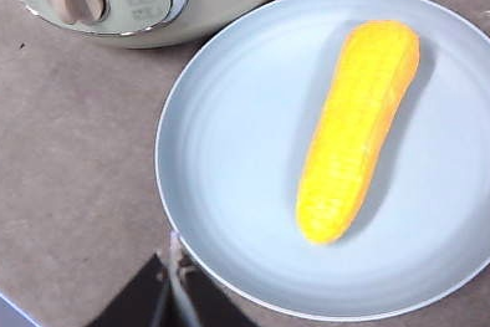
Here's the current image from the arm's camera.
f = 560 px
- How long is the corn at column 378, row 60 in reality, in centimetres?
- ~13 cm
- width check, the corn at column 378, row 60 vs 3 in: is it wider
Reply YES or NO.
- NO
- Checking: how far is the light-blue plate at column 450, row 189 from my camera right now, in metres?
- ~0.30 m
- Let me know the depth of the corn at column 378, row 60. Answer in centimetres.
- ~30 cm
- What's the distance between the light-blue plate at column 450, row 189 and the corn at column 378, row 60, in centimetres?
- ~8 cm
